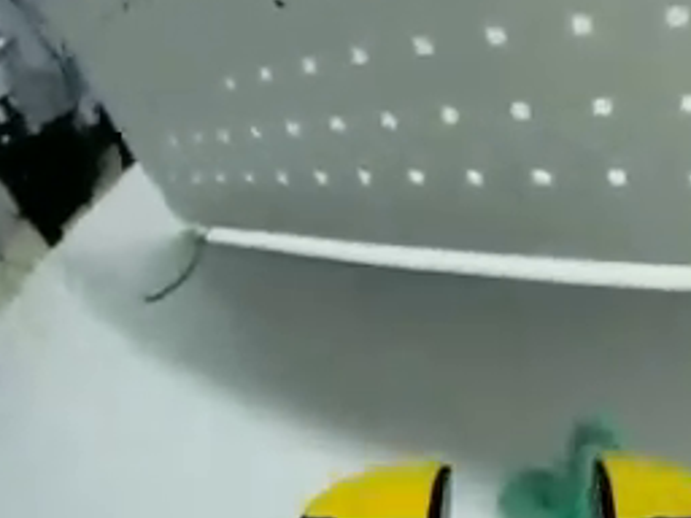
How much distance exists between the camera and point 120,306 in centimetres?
36.3

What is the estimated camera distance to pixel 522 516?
146mm

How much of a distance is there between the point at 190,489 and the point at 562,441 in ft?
0.494

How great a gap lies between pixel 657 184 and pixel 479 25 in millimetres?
72

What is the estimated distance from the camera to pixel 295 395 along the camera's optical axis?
0.231 metres

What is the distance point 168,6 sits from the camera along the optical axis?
220 millimetres

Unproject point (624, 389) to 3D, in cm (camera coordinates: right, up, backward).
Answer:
(8.4, -4.3, -16.0)

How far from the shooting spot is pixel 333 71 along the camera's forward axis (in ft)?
0.636

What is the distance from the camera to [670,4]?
0.109m

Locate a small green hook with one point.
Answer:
(565,511)

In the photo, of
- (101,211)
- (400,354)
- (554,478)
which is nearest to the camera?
(554,478)

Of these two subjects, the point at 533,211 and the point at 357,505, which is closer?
the point at 357,505

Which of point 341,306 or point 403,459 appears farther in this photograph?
point 341,306

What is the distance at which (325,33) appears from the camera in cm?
18.2

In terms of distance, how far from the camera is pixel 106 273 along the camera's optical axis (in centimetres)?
41.4

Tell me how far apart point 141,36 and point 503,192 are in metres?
0.185

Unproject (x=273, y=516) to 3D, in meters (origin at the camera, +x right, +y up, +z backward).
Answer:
(-0.031, -0.092, -0.193)
